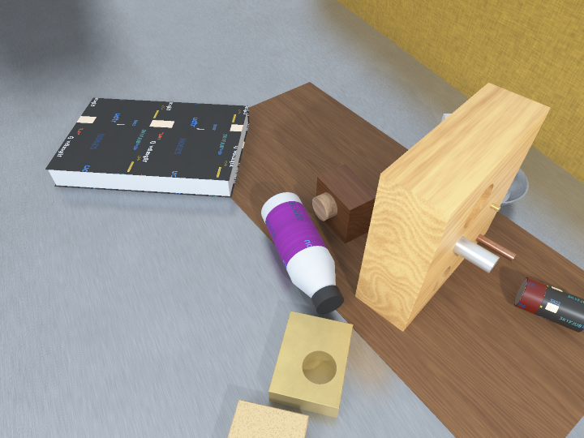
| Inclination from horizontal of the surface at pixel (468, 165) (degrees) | 0 |
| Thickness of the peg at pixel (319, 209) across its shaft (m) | 0.03 |
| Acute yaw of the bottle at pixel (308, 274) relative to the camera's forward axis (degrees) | 22 |
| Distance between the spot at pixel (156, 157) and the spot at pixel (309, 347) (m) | 0.32 |
